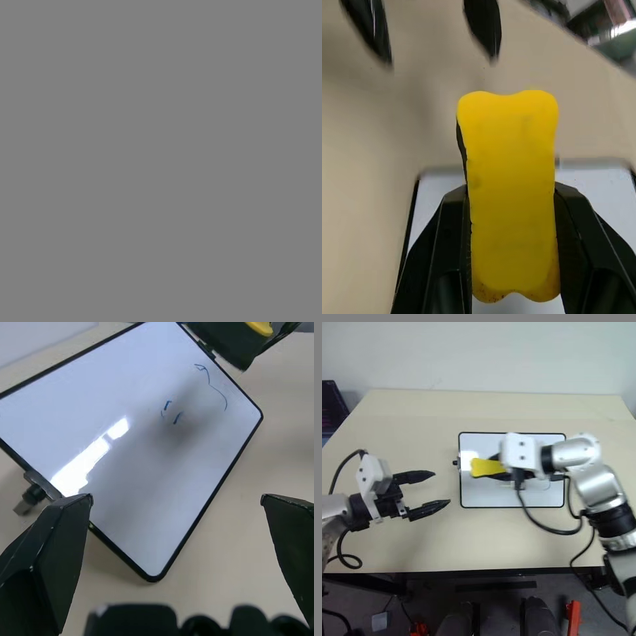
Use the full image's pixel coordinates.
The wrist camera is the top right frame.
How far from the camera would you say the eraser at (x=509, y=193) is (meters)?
About 0.081 meters.
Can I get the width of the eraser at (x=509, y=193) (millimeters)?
I'd estimate 25 millimeters.
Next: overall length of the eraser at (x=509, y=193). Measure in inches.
Around 2.3 inches long.
